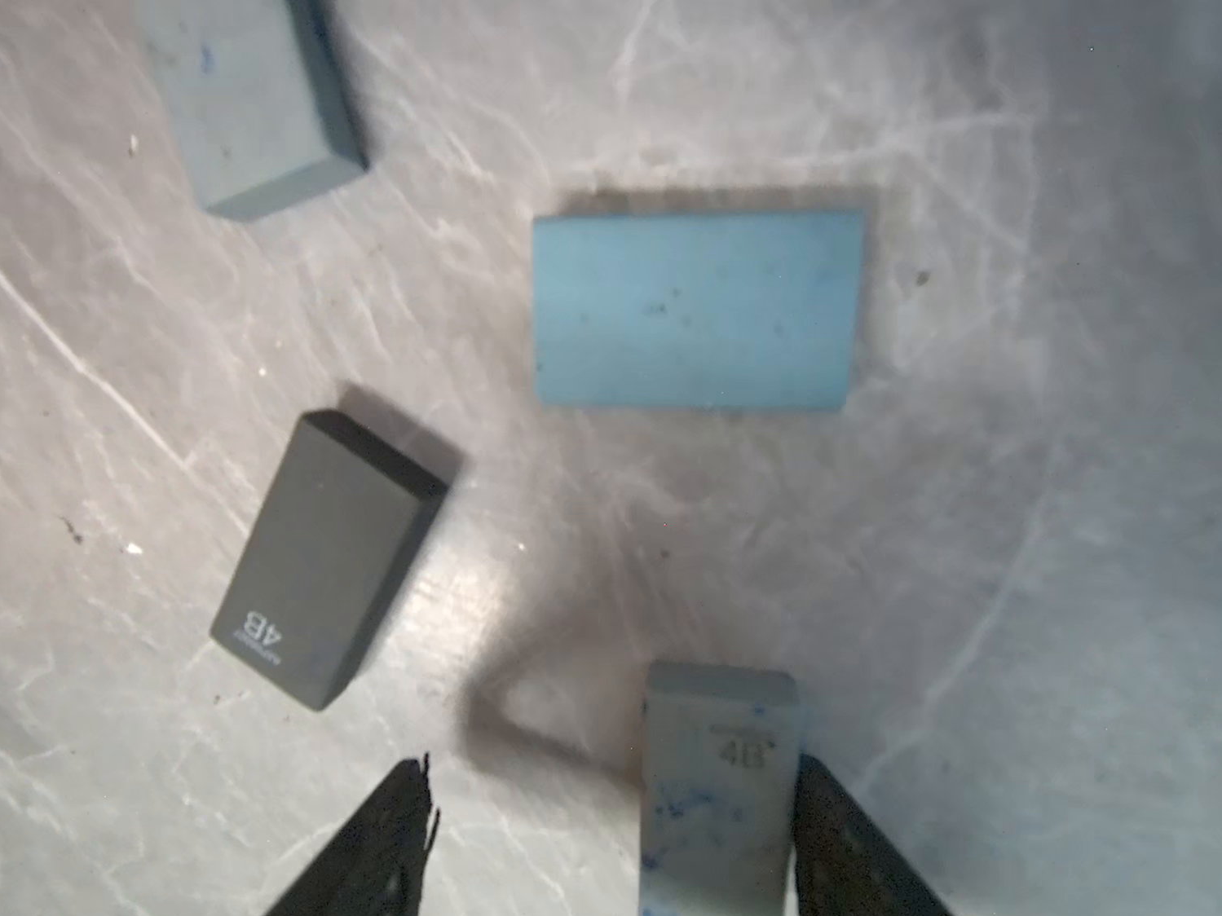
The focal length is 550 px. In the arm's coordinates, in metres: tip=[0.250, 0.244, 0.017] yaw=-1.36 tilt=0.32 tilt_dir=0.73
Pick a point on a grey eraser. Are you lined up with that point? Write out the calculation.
Grey eraser: at (716, 804)
Spot straight below the gripper: (616, 763)
Offset right in the picture ≈ 0.018 m
Offset up in the picture ≈ 0.002 m
Picture right, in the arm's axes = (cos(yaw), sin(yaw)) = (cos(-1.36), sin(-1.36)) = (0.209, -0.978)
Picture up, in the arm's axes = (-sin(yaw), cos(yaw)) = (0.978, 0.209)
Move = offset right × picture right + offset up × picture up = 0.018 × (0.209, -0.978) + 0.002 × (0.978, 0.209) = (0.006, -0.017) m
New position = tip + move = (0.250, 0.244) + (0.006, -0.017) = (0.256, 0.227) m
Distance to move = √(0.006² + (-0.017)²) = 0.018 m
Lined up (within 0.02 m)? 0.018 < 0.02, so yes
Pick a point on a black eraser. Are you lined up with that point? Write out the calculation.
Black eraser: at (328, 560)
Spot straight below the gripper: (616, 763)
Offset right in the picture ≈ -0.047 m
Offset up in the picture ≈ 0.038 m
Picture right, in the arm's axes = (cos(yaw), sin(yaw)) = (cos(-1.36), sin(-1.36)) = (0.209, -0.978)
Picture up, in the arm's axes = (-sin(yaw), cos(yaw)) = (0.978, 0.209)
Move = offset right × picture right + offset up × picture up = -0.047 × (0.209, -0.978) + 0.038 × (0.978, 0.209) = (0.027, 0.054) m
New position = tip + move = (0.250, 0.244) + (0.027, 0.054) = (0.277, 0.298) m
Distance to move = √(0.027² + 0.054²) = 0.060 m
Lined up (within 0.02 m)? 0.060 ≥ 0.02, so no
